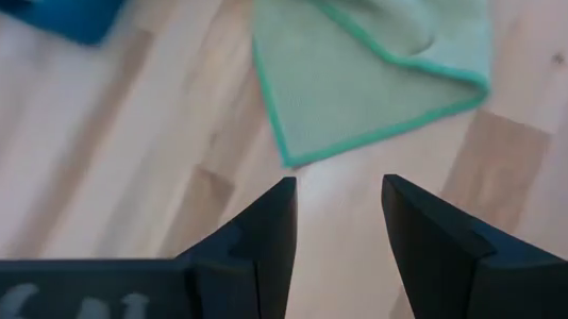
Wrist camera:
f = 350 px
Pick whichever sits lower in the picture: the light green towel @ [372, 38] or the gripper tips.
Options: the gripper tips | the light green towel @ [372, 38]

the gripper tips

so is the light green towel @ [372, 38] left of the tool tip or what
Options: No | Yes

No

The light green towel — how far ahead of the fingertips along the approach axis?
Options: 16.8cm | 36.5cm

16.8cm

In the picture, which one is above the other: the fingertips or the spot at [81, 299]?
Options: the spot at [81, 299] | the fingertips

the fingertips

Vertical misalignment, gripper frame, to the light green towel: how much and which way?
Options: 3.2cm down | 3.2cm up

3.2cm up

